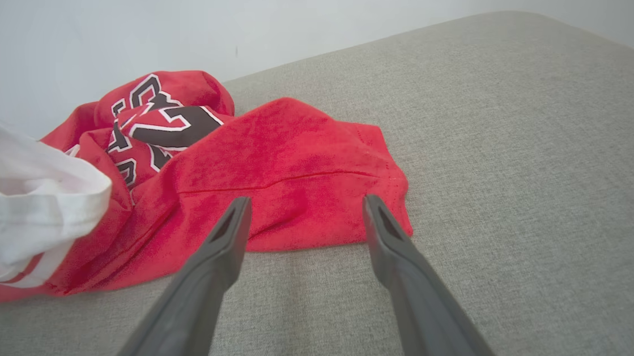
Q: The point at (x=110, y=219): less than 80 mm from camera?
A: nope
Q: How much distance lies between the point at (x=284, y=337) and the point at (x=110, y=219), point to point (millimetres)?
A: Somewhere around 131 mm.
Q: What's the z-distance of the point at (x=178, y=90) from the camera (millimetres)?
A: Depth: 230 mm.
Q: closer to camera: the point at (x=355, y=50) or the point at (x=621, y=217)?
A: The point at (x=621, y=217), it seems.
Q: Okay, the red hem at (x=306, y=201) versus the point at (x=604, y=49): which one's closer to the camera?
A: The red hem at (x=306, y=201) is nearer the lens.
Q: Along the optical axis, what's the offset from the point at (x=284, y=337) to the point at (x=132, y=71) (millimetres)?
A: 446 mm behind.
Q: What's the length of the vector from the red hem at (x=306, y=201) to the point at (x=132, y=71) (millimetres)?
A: ~605 mm
